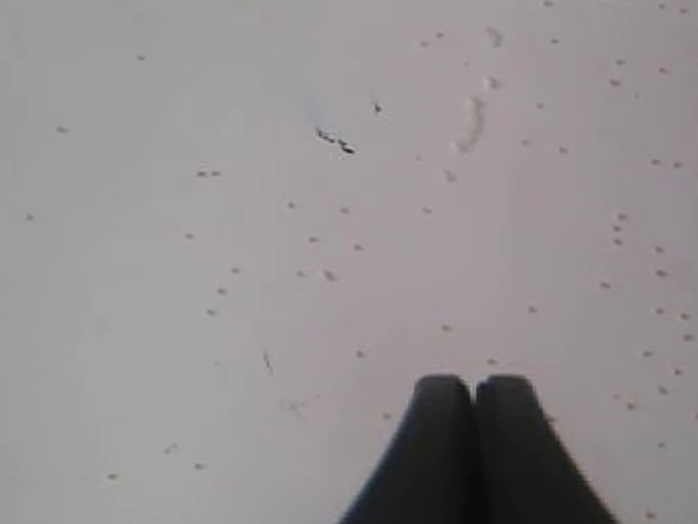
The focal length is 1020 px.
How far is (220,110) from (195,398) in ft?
0.294

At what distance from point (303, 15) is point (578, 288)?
126mm

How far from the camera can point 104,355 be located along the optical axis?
0.314 m

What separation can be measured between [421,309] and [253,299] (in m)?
0.051

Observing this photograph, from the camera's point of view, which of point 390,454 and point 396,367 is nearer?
point 390,454

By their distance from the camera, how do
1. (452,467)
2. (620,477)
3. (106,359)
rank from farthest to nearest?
(106,359)
(620,477)
(452,467)

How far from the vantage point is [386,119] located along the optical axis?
31.9 centimetres

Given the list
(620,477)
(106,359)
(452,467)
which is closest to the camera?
(452,467)

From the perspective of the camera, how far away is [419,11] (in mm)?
326

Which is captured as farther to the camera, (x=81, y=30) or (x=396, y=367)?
(x=81, y=30)

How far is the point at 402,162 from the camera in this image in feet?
1.034

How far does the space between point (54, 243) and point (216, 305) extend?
2.14 inches

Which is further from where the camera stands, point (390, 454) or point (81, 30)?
point (81, 30)

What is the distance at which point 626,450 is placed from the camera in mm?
287

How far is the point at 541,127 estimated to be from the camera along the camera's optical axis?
1.022 ft

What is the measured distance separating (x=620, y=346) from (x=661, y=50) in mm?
96

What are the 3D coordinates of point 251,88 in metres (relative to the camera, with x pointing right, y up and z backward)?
(-0.031, 0.056, -0.328)

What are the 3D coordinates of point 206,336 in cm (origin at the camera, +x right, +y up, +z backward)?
(-4.2, -2.2, -31.2)

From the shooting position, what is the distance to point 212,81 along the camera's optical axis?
330 mm

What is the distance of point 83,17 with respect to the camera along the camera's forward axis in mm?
341

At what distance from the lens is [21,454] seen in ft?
1.022

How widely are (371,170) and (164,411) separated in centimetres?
9.3

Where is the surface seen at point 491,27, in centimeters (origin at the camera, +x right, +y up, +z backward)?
(4.6, 7.5, -32.1)
